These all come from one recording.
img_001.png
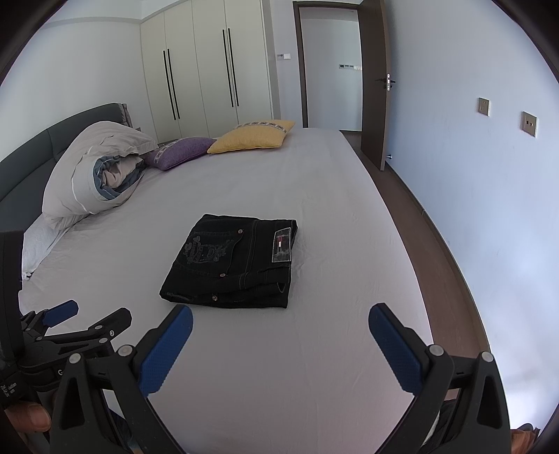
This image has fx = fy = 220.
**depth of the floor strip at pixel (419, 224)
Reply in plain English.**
Looks like 5.0 ft.

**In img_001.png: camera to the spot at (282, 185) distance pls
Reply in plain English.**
Maybe 2.4 ft.

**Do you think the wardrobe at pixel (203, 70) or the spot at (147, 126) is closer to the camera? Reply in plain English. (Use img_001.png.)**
I'd say the wardrobe at pixel (203, 70).

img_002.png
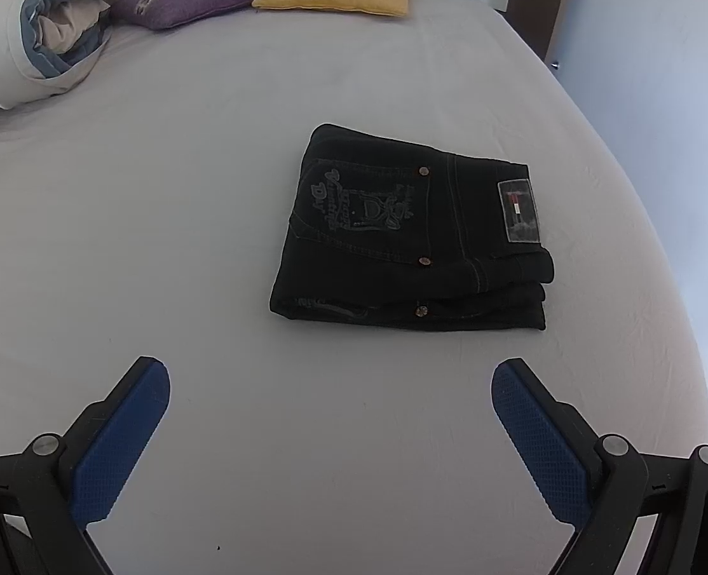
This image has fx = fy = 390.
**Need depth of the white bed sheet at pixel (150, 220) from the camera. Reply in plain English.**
It's 1.3 ft away.

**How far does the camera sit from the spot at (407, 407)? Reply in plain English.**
That's 1.0 ft.

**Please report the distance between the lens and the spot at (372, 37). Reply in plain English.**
2.6 ft or so.

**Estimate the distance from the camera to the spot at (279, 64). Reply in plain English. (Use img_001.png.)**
Close to 7.4 ft.

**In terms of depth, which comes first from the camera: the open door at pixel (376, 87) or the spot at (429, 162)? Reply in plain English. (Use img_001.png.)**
The spot at (429, 162).

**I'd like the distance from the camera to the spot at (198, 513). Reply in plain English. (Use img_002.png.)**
That's 0.8 ft.

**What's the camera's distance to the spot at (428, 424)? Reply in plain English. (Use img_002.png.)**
Approximately 1.0 ft.

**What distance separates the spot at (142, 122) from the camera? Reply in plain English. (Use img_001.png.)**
Approximately 7.1 ft.

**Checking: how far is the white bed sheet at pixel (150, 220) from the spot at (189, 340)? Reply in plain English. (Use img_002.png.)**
About 0.6 ft.

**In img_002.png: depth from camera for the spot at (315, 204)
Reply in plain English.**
Depth: 1.3 ft.

